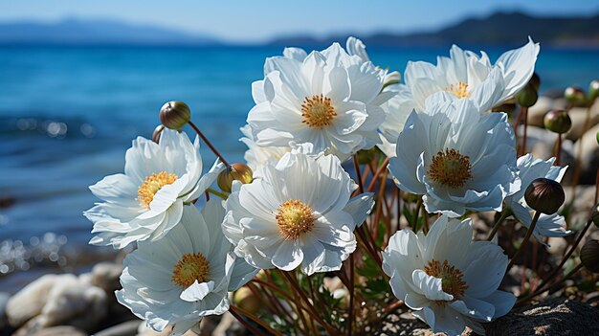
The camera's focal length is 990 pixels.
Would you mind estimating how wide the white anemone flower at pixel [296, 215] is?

7.3 centimetres

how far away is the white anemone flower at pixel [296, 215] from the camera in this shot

47.8 centimetres

